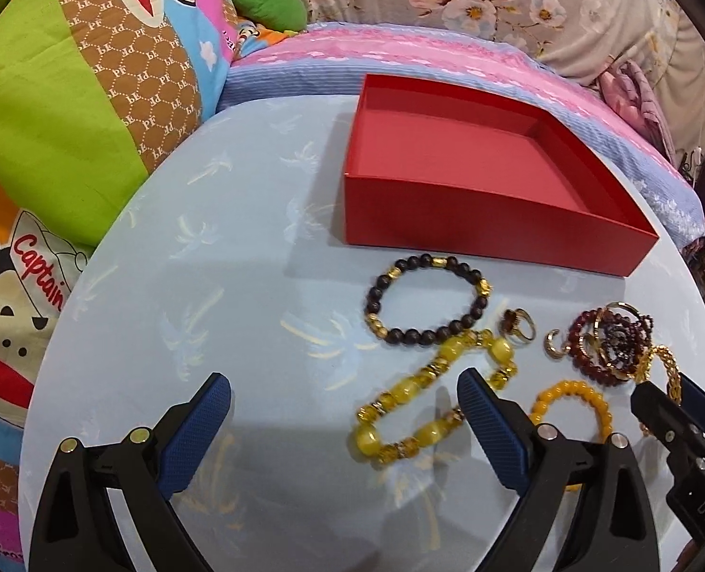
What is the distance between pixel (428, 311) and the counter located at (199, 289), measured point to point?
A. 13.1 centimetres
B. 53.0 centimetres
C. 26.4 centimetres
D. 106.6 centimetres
A
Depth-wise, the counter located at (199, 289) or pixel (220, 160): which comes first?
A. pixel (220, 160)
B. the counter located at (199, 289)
B
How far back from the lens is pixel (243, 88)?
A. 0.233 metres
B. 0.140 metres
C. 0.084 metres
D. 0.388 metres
D
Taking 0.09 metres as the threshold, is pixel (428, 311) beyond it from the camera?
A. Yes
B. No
A
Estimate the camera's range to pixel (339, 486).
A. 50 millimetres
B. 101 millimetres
B
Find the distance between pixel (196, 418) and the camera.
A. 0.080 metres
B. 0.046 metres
A
